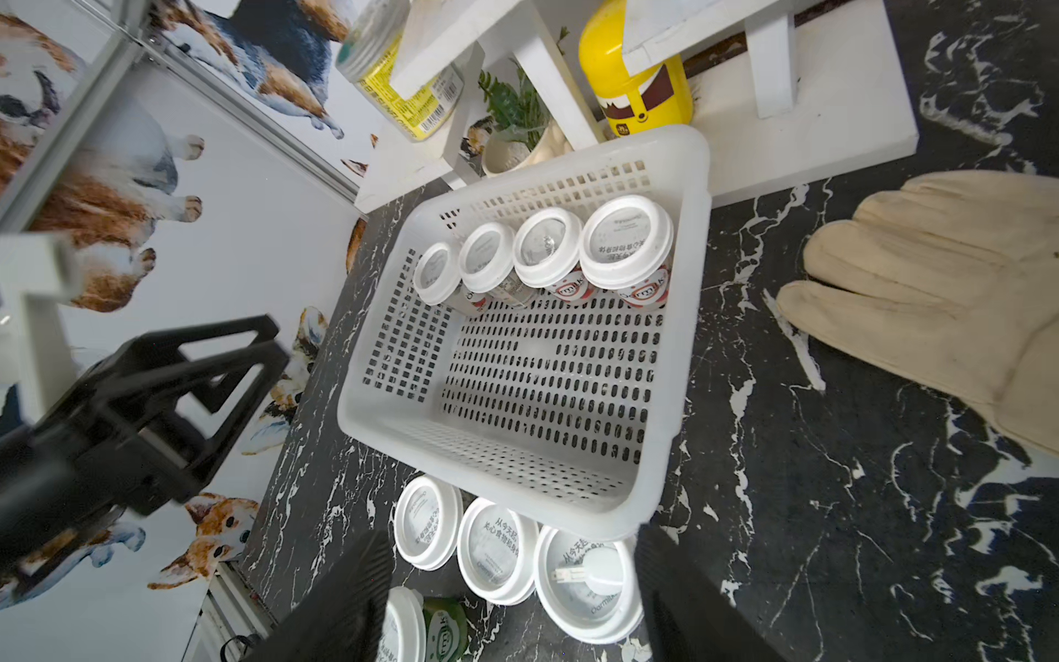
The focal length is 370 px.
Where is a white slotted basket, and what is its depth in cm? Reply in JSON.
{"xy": [531, 405], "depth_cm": 37.7}
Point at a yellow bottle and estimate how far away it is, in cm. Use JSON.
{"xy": [645, 100], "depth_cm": 32.4}
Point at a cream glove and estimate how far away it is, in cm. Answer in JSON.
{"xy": [943, 258], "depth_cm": 22.4}
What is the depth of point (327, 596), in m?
0.067
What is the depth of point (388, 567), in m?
0.086
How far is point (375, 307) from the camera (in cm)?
43.7
